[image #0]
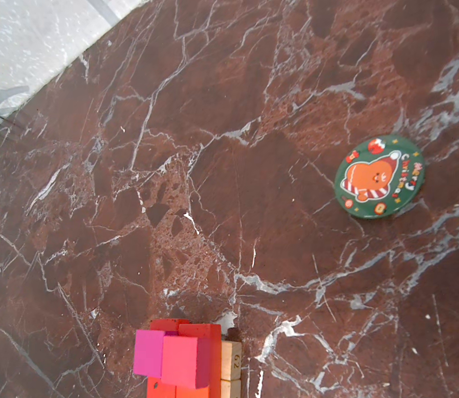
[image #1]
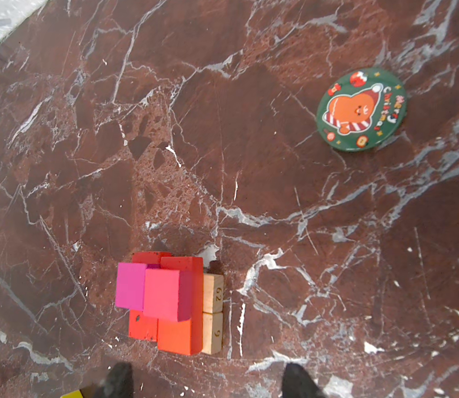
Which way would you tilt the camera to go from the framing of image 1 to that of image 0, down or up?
up

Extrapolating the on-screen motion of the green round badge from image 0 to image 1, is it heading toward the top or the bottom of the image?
the top

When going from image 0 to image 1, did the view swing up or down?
down

